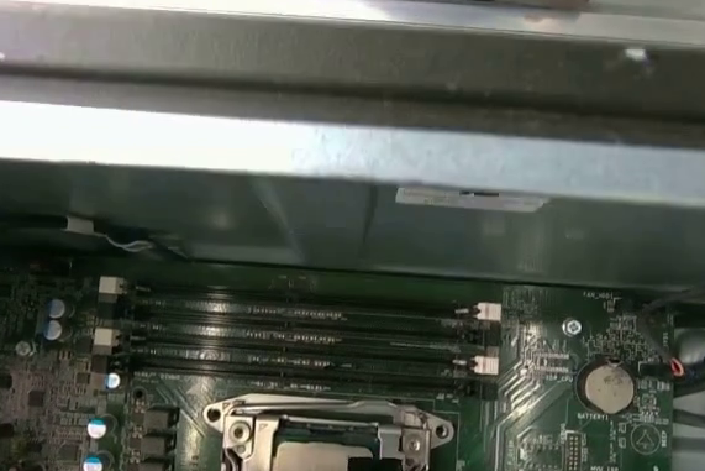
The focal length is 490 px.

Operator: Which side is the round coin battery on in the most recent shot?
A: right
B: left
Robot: A
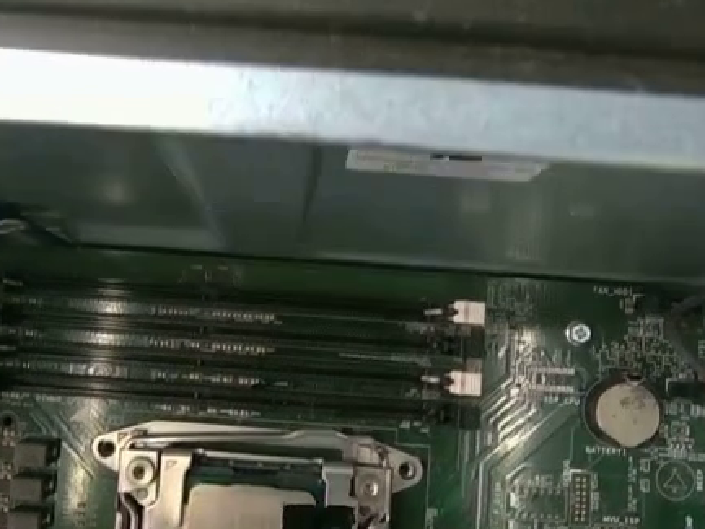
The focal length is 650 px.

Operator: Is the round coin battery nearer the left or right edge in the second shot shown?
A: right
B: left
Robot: A
